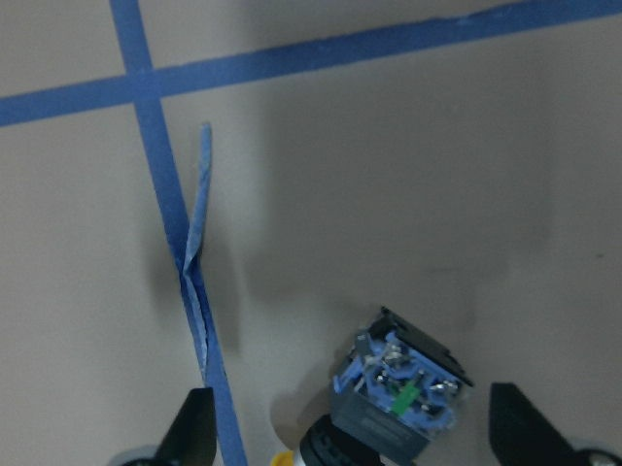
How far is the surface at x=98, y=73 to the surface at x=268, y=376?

13.1 cm.

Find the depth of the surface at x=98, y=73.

15.9 cm.

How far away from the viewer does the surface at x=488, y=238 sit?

16.9 cm.

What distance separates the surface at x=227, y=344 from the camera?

18.0 cm.

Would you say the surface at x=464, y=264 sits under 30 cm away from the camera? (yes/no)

Yes.

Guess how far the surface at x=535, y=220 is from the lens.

16.7 cm.

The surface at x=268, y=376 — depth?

18.3 cm.

